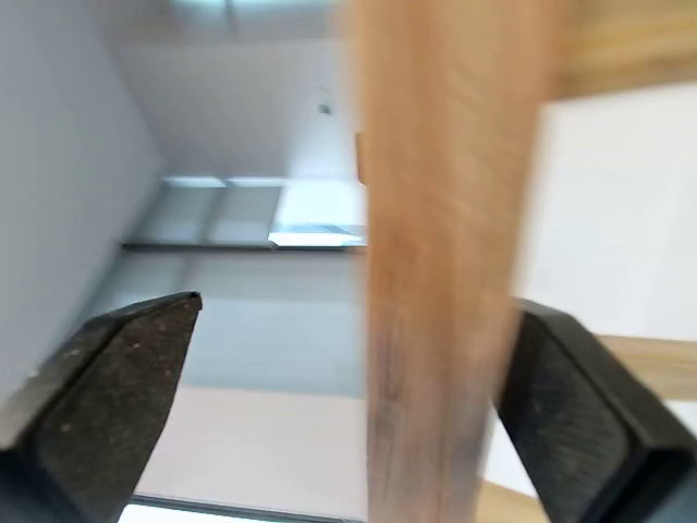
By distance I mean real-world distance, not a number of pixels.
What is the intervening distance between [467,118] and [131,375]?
0.08 meters

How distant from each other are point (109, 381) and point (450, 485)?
7.7 centimetres

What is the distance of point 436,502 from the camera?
81 millimetres

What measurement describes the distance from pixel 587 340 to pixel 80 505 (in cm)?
9.4

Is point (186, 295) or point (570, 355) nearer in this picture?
point (570, 355)

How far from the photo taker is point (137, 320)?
6.9cm

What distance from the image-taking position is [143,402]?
71 mm

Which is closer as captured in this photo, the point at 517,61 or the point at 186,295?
the point at 517,61

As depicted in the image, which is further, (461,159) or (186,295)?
(186,295)

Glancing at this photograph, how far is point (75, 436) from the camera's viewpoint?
0.06m

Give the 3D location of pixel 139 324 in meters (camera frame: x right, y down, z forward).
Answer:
(-0.042, 0.009, 0.069)

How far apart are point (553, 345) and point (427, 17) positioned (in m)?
0.06

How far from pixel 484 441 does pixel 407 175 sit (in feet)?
0.20

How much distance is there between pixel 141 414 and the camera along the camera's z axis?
70mm

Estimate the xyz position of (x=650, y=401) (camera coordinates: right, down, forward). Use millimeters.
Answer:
(47, 18, 50)

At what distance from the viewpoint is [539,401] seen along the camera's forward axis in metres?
0.07

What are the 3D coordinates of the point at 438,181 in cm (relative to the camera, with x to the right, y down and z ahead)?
(1.6, -1.7, 5.7)

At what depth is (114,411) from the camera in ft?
0.21

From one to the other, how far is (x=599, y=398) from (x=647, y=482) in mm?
12

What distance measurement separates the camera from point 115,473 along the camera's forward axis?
0.206ft

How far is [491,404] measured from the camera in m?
0.07
